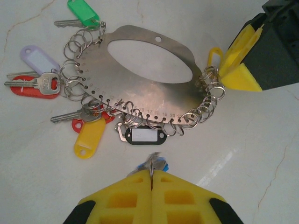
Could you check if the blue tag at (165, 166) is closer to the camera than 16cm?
No
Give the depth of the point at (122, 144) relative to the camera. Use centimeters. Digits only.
20
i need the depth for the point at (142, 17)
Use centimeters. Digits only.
24
